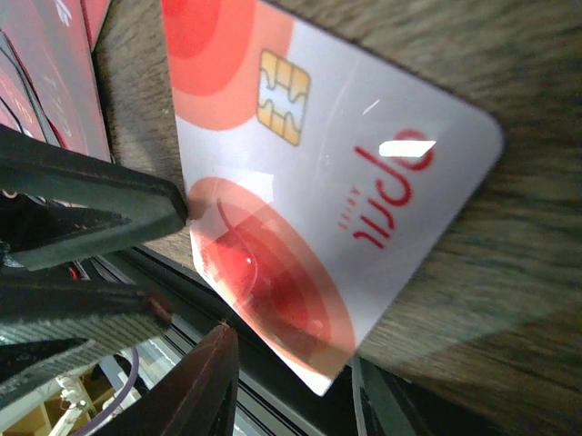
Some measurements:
Report the depth value at pixel column 215, row 210. 0.08 meters
How far away from the viewer does pixel column 265, row 277 sit? 0.08 meters
Need to know the nearer one: pixel column 203, row 172 or pixel column 377, row 76. pixel column 377, row 76
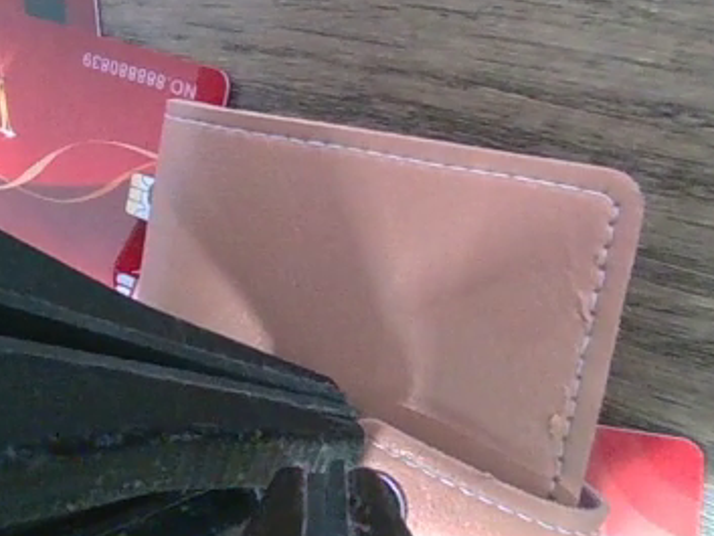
Report the depth value at pixel column 613, row 23. 0.11 meters
How far away from the viewer does pixel column 98, row 395 sit? 0.08 meters
